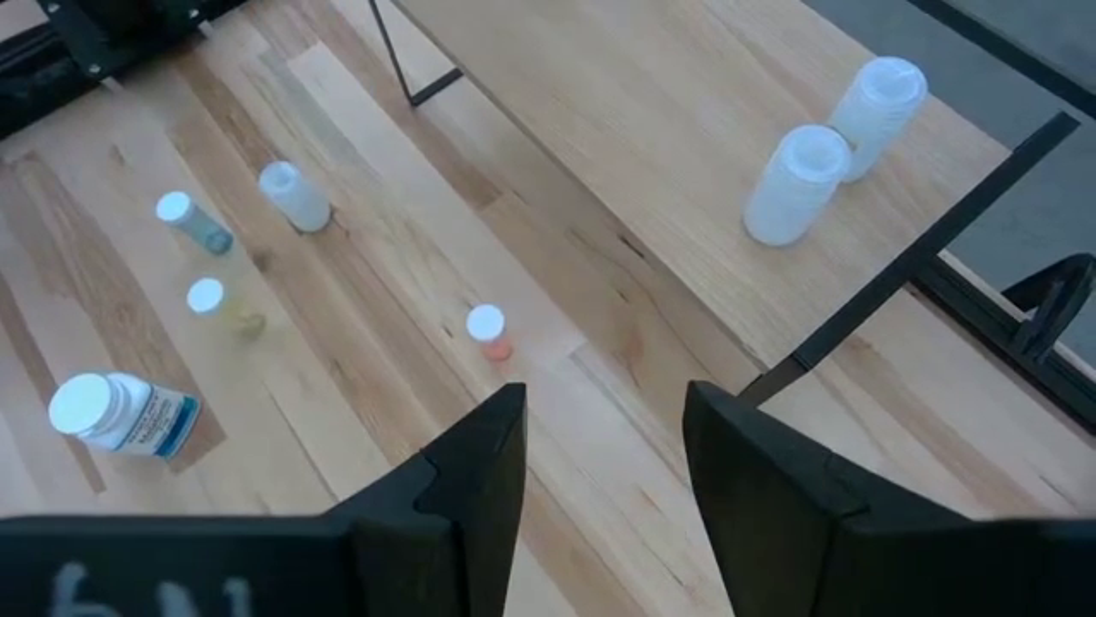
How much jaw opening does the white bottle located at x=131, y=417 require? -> The breadth of the white bottle located at x=131, y=417 is about 4.8 centimeters.
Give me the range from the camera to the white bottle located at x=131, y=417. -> From the lens, the white bottle located at x=131, y=417 is about 36.9 centimeters away.
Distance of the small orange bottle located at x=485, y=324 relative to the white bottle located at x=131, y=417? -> A straight line from the white bottle located at x=131, y=417 to the small orange bottle located at x=485, y=324 would be 24.5 centimeters long.
